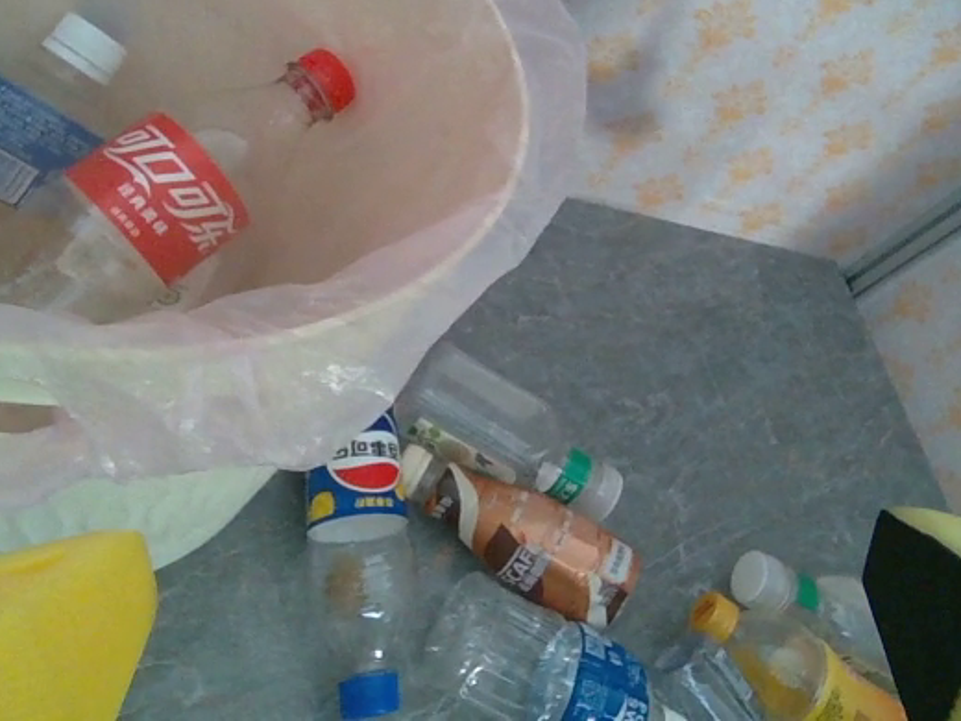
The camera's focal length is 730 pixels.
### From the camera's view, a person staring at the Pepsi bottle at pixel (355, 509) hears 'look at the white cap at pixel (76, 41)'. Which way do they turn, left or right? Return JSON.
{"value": "left"}

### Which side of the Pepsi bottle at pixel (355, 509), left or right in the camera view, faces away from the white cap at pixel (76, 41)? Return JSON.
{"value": "right"}

